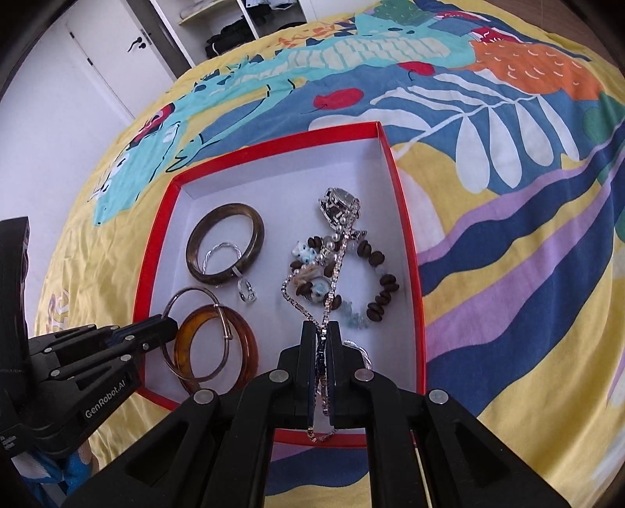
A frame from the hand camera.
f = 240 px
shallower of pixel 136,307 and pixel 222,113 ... pixel 136,307
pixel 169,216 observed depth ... 0.199 m
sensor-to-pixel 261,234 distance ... 0.179 m
